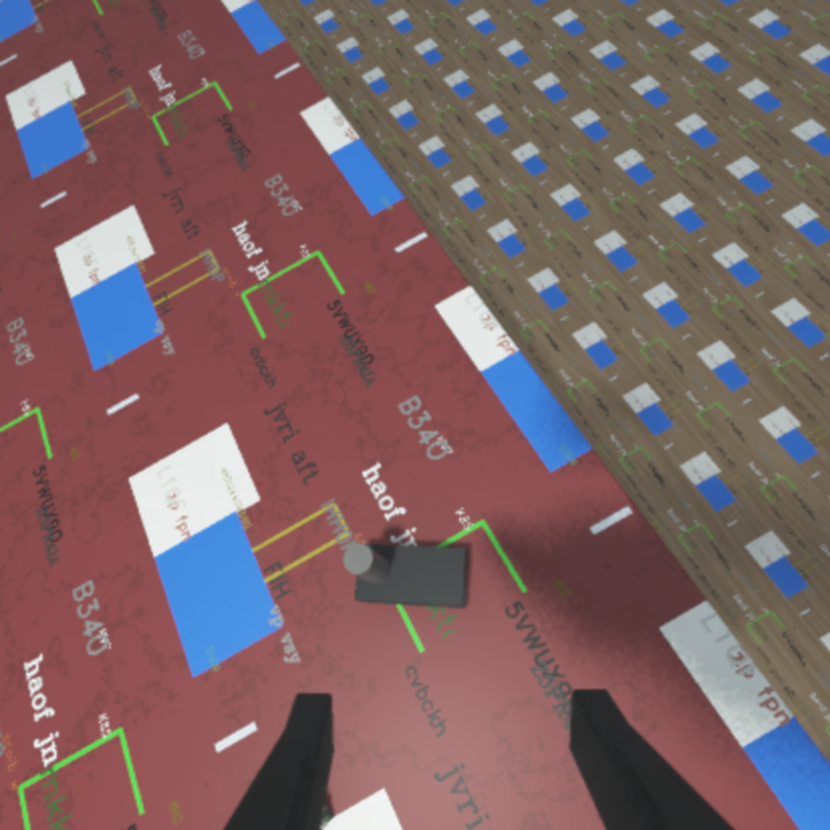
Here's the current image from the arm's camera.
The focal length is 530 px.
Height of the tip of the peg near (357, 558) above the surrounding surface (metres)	0.051
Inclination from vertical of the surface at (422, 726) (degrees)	90
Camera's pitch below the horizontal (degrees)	64
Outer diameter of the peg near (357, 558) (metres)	0.018
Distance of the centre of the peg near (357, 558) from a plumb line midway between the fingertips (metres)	0.095
